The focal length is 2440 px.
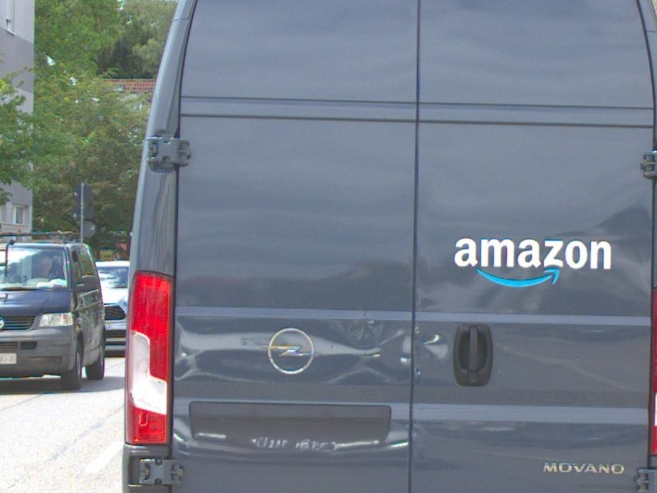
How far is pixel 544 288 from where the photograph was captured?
8242mm

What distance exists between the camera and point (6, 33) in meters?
60.7

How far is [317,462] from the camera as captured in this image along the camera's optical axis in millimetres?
8231

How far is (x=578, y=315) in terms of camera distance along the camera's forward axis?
325 inches

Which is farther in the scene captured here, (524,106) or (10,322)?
(10,322)

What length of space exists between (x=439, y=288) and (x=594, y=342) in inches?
21.9

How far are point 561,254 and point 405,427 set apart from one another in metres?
0.78

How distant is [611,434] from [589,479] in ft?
0.57

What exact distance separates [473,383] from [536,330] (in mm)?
279

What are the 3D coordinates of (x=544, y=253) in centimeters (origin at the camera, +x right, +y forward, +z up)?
(72, 818, -3)

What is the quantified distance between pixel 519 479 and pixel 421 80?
1383 mm

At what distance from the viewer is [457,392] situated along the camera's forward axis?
8.25 meters

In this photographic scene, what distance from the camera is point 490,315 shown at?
27.1 feet

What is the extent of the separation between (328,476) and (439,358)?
0.55 m

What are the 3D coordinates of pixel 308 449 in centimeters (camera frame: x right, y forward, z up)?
(-7, 833, -69)

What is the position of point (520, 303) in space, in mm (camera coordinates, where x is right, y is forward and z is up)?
(652, 8250, -194)

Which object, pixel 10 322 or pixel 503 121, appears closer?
pixel 503 121

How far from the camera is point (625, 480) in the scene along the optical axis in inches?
324

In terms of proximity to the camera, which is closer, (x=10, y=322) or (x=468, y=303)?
(x=468, y=303)

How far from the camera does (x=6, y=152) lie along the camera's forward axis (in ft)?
141

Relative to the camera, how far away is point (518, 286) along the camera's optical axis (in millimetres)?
8237
